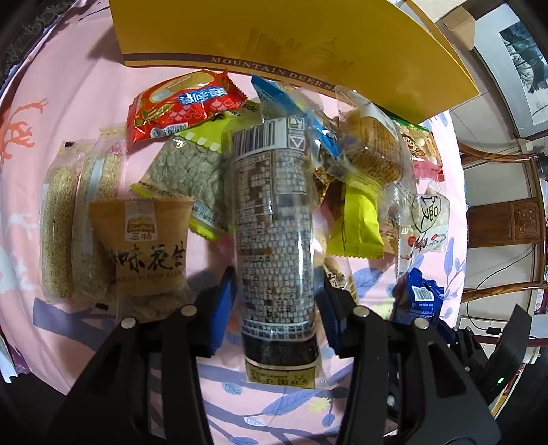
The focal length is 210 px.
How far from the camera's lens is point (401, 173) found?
4.68 inches

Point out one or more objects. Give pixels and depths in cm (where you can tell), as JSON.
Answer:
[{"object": "yellow box", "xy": [274, 30]}, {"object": "yellow-green packet", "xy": [356, 223], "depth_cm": 11.9}, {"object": "wooden chair", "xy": [496, 219]}, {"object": "brown peanut packet", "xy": [147, 246], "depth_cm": 9.2}, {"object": "long clear packet", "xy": [274, 219]}, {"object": "red packet", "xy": [185, 102], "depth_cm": 10.7}]

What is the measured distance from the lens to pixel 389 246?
5.81 inches

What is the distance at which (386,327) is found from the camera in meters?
0.062

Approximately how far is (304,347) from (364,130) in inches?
4.71

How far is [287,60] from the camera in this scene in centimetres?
13.5

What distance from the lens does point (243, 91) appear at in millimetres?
153

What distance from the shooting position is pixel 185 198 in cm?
11.6

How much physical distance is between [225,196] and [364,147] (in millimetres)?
87

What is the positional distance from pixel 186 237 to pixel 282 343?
75 mm

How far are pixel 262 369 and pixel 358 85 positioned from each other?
0.223 metres

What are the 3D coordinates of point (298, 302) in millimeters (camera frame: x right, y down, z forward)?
(11, 37, 86)

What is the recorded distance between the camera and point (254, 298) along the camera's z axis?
0.090m

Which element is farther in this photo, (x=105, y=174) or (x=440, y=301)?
(x=440, y=301)

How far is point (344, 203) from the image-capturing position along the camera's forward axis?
0.124m

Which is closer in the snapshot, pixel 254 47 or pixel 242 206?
pixel 242 206

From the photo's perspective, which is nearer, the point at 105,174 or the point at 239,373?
the point at 105,174

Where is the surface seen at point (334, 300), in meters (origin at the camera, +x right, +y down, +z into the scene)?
(0.026, 0.035, 0.083)
